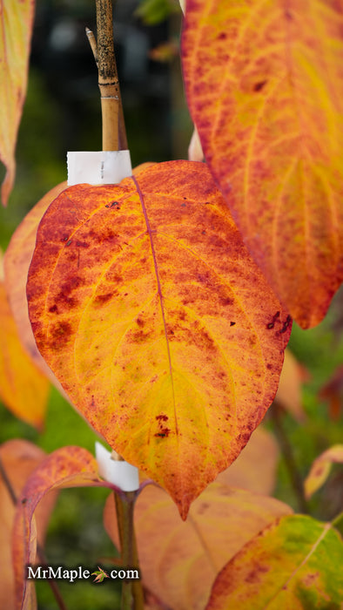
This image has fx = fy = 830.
How wide does the white plastic tie at pixel column 98, row 166 measure? Give it in inches. Just the number. -> 0.4
how far is the white plastic tie at pixel column 98, row 166 from the large orange leaf at pixel column 158, row 321 in real life
Give it in inches. Just the number. -> 2.4
Estimate the large orange leaf at pixel column 158, row 321's real width, not how big it looks in the image. Give it in inches. Just the number. -> 2.7
